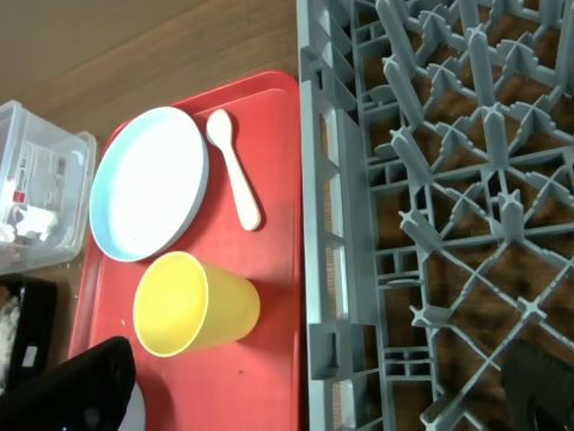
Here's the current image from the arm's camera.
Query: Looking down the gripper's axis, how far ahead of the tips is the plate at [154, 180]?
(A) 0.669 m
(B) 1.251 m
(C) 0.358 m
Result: (C) 0.358 m
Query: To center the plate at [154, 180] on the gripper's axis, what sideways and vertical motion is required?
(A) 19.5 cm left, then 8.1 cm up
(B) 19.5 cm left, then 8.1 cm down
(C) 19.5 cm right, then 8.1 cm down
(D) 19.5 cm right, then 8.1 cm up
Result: (B) 19.5 cm left, then 8.1 cm down
